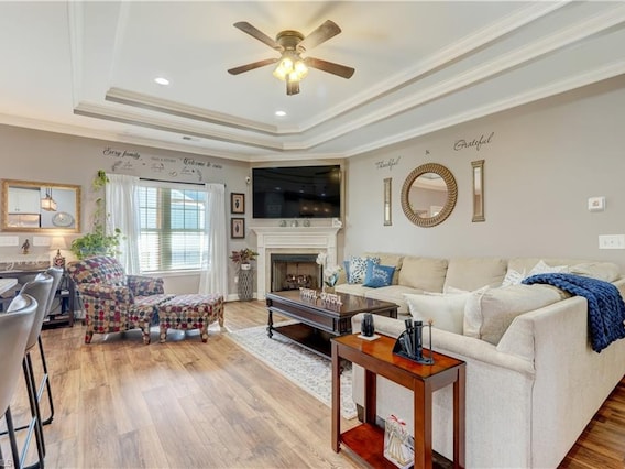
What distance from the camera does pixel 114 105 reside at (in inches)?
158

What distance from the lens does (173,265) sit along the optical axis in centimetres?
552

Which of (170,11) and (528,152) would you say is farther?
(528,152)

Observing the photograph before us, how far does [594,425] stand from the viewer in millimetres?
2054

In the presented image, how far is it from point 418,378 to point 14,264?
4.86 metres

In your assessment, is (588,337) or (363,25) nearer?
(588,337)

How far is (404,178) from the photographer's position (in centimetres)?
488

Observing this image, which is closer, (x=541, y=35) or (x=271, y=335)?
(x=541, y=35)

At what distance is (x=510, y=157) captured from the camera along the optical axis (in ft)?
12.1

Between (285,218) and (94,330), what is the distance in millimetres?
3330

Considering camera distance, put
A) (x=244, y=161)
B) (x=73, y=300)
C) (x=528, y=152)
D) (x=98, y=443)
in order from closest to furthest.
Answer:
(x=98, y=443)
(x=528, y=152)
(x=73, y=300)
(x=244, y=161)

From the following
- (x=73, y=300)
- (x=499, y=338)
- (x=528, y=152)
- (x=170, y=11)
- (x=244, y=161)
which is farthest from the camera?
(x=244, y=161)

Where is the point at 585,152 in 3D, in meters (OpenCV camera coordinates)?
(2.58, -0.77, 3.12)

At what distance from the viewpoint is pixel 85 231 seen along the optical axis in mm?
4708

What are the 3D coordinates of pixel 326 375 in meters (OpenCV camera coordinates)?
(0.12, 1.19, 2.83)

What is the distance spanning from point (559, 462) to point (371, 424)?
0.93 meters

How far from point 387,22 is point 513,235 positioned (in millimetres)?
2552

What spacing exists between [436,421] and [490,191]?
9.86 feet

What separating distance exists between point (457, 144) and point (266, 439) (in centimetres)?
384

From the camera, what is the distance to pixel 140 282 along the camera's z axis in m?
4.31

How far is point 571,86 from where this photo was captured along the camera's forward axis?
3.15m

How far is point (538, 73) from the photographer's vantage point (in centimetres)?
304

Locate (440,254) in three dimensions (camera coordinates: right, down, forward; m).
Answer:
(1.69, 0.27, 4.39)
